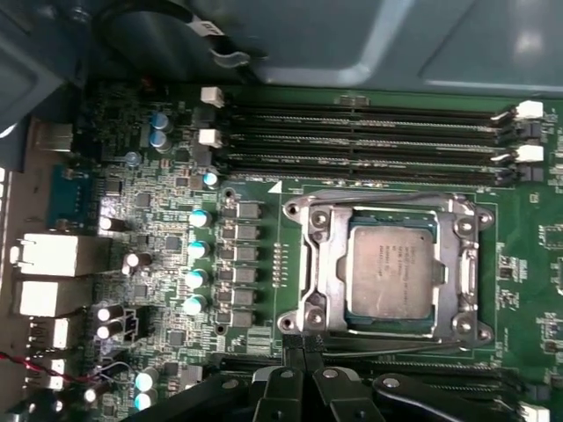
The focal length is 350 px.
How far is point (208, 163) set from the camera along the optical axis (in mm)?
156

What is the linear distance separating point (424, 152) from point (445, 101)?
0.095 ft

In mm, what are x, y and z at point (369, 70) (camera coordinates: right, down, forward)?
(41, -68, 163)

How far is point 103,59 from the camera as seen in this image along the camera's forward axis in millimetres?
155

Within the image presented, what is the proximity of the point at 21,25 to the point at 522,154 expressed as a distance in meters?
0.199

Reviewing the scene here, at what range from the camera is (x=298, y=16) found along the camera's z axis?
0.434 feet

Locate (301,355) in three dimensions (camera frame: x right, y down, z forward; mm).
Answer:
(8, 55, 137)

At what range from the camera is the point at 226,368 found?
0.162 m

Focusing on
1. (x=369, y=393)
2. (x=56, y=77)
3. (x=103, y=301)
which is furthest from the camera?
(x=103, y=301)

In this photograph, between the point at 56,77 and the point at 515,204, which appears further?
the point at 515,204

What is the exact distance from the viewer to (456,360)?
16.5cm

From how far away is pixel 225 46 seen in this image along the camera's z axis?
151 millimetres

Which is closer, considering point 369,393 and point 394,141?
point 369,393

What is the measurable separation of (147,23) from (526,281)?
20.5 centimetres

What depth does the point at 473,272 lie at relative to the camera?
6.40 inches

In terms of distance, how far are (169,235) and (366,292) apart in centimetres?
9.9

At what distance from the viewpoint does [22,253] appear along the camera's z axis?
14.3 cm
